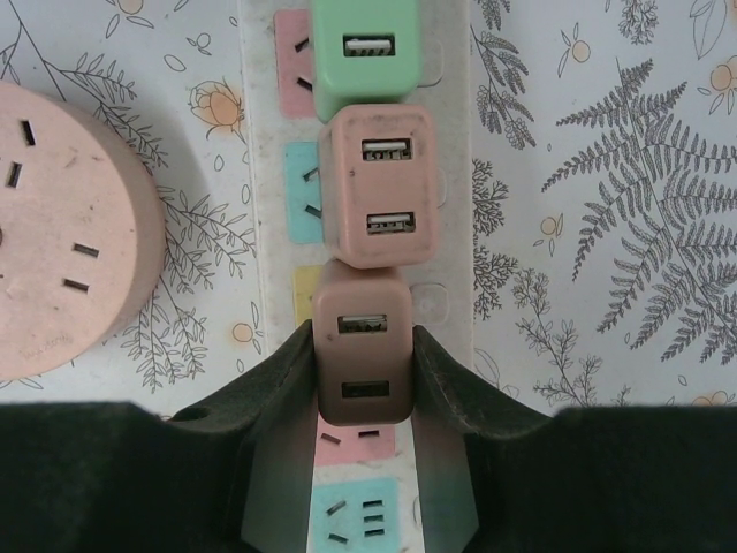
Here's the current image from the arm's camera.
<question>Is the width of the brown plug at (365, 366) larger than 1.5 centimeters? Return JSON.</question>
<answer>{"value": true}</answer>
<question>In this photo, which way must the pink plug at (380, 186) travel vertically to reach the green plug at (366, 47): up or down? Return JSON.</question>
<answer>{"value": "up"}</answer>
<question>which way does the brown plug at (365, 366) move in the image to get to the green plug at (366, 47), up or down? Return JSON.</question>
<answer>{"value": "up"}</answer>
